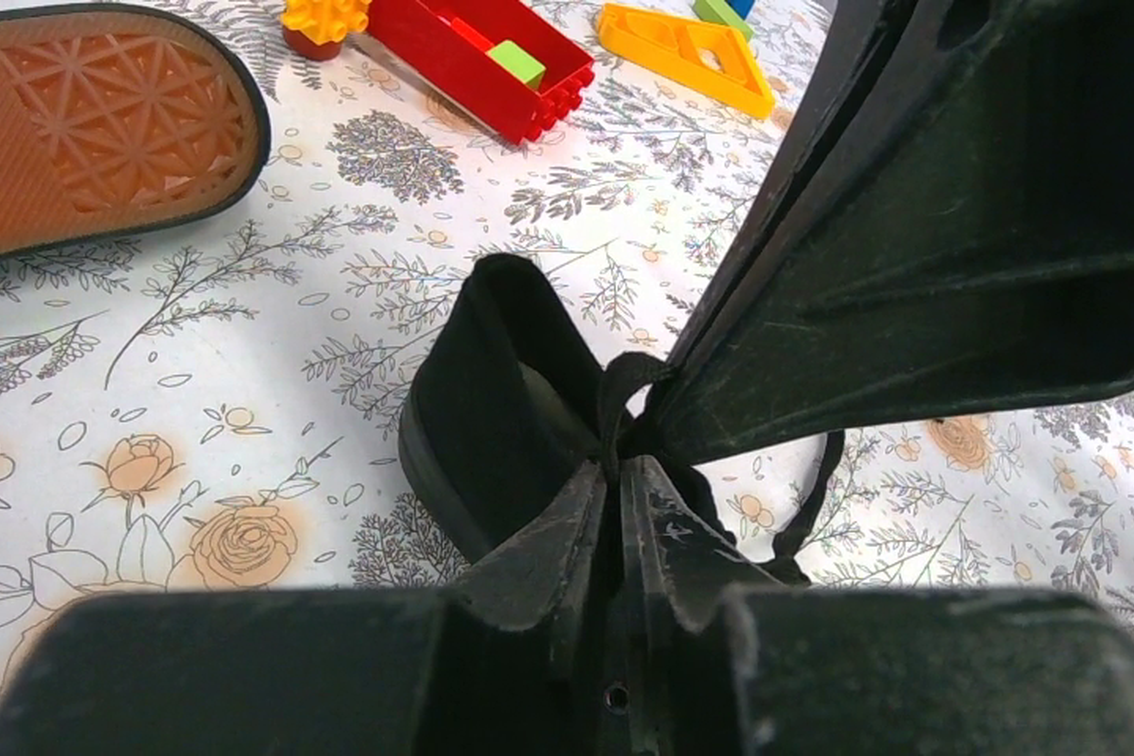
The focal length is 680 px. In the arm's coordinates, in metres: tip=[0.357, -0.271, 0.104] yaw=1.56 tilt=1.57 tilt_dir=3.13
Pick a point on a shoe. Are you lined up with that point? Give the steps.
Shoe: at (115, 129)
Going straight down, the gripper lands at: (617, 470)
Offset right in the picture ≈ -0.150 m
Offset up in the picture ≈ 0.110 m
Picture right, in the arm's axes = (cos(yaw), sin(yaw)) = (cos(1.56), sin(1.56)) = (0.011, 1.000)
Picture up, in the arm's axes = (-sin(yaw), cos(yaw)) = (-1.000, 0.011)
Move = offset right · picture right + offset up · picture up = -0.150 · (0.011, 1.000) + 0.110 · (-1.000, 0.011) = (-0.112, -0.149) m
Target = tip + move = (0.357, -0.271) + (-0.112, -0.149) = (0.245, -0.420) m
Length of the move = √((-0.112)² + (-0.149)²) = 0.186 m
Lined up (within 0.02 m)? 0.186 ≥ 0.02, so no
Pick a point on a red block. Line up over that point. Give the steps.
Red block: at (504, 109)
Going straight down, the gripper lands at: (617, 470)
Offset right in the picture ≈ -0.038 m
Offset up in the picture ≈ 0.244 m
Picture right, in the arm's axes = (cos(yaw), sin(yaw)) = (cos(1.56), sin(1.56)) = (0.011, 1.000)
Picture up, in the arm's axes = (-sin(yaw), cos(yaw)) = (-1.000, 0.011)
Move = offset right · picture right + offset up · picture up = -0.038 · (0.011, 1.000) + 0.244 · (-1.000, 0.011) = (-0.244, -0.035) m
Target = tip + move = (0.357, -0.271) + (-0.244, -0.035) = (0.113, -0.306) m
Length of the move = √((-0.244)² + (-0.035)²) = 0.246 m
Lined up before the move (within 0.02 m)? 0.246 ≥ 0.02, so no
